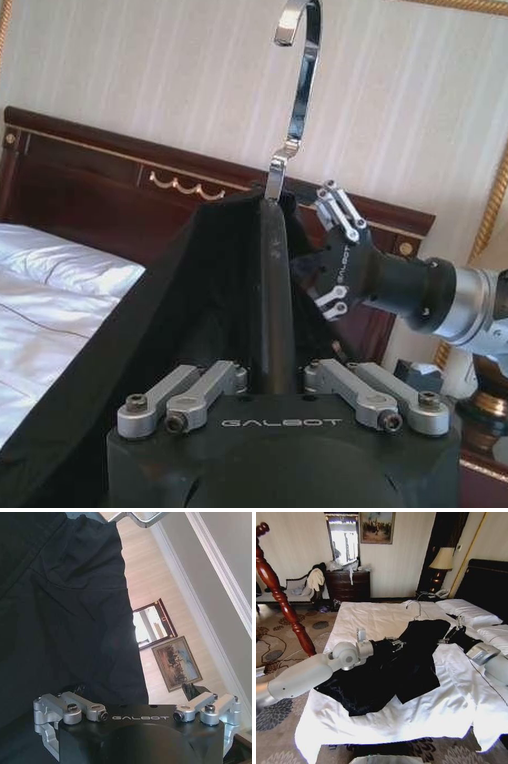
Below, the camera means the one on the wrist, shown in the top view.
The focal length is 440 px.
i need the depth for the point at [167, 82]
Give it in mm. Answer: 1908 mm
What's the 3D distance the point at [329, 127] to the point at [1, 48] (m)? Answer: 1.663 m
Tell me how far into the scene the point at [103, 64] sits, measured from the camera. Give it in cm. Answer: 197.9 cm
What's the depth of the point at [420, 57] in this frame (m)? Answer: 1.657 m
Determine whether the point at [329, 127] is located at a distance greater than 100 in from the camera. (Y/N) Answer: N
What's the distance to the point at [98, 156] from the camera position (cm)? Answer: 194.2 cm
